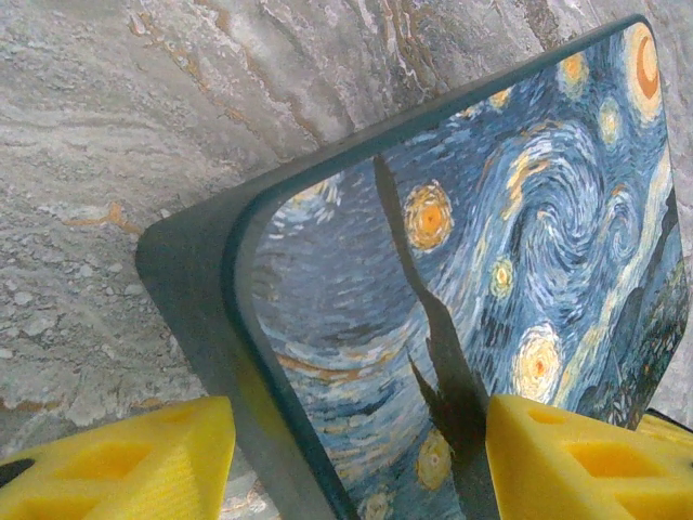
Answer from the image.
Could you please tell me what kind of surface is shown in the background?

A grey, stone-patterned surface with brownish veins

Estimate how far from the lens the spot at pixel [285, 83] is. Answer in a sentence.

The distance between the camera and the spot at pixel [285, 83] comes out to 142 mm.

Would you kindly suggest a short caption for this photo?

Yellow gripper reaching for a Starry Night box

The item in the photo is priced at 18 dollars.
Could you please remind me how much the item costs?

It costs 18 dollars.

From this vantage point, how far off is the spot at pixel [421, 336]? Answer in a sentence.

The distance from the camera to the spot at pixel [421, 336] is 79 mm.

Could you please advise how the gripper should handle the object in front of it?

Please grip it gently by its sides so that the printed top doesn't get scratched.

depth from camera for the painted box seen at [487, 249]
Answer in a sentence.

The distance from the camera to the painted box seen at [487, 249] is 90 mm.

